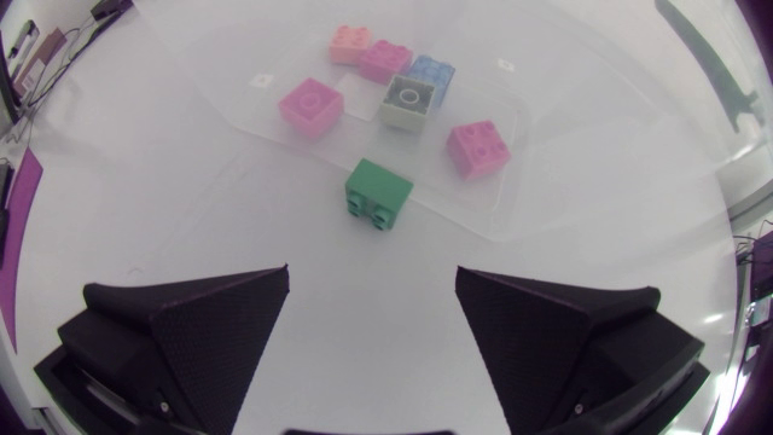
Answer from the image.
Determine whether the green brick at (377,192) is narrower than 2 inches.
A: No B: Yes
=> B
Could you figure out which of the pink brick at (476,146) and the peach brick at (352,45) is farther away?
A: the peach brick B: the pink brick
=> A
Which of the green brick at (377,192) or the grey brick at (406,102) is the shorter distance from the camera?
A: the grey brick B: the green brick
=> B
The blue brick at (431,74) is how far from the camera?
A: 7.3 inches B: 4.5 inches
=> A
